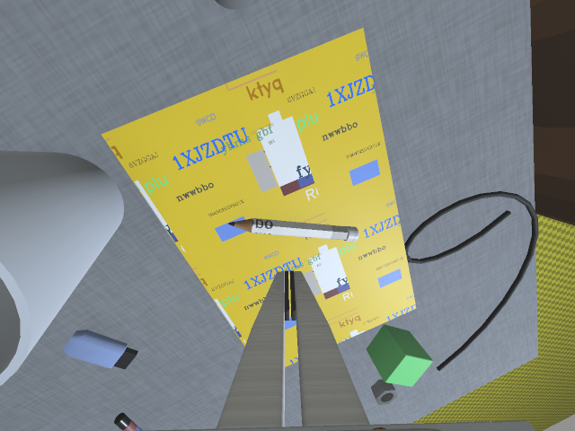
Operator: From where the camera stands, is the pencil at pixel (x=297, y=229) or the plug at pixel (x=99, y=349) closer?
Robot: the pencil
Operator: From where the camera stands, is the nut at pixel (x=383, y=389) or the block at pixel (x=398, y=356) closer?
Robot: the block
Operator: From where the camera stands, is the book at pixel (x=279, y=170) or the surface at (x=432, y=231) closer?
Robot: the book at pixel (x=279, y=170)
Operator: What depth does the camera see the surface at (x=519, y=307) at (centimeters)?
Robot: 29.2 centimeters
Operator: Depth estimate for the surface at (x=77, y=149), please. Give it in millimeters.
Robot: 148 millimeters
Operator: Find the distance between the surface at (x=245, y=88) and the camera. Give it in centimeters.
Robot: 13.4 centimeters
